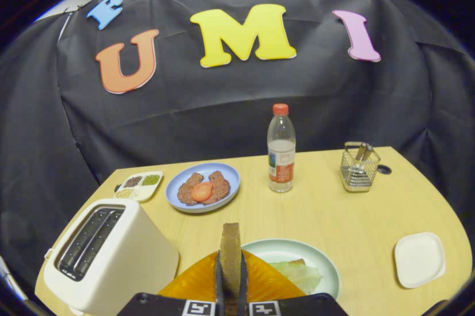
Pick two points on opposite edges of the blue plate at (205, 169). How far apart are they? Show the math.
Real size ≈ 21.1 cm
Opposite edges: (167, 199), (239, 176)
Size in pixels = √((239 − 167)² + (199 − 176)²) = 76 px
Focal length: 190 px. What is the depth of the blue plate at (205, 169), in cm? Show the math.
Depth = focal length × real size ÷ size in pixels = 190 × 21.1 ÷ 76 = 52.8 cm
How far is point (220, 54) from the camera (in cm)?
56.0
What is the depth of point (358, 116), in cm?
63.0
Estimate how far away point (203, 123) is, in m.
0.71
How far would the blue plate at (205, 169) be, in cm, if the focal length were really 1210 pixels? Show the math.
Depth = focal length × real size ÷ size in pixels = 1210 × 21.1 ÷ 76 = 335.9 cm
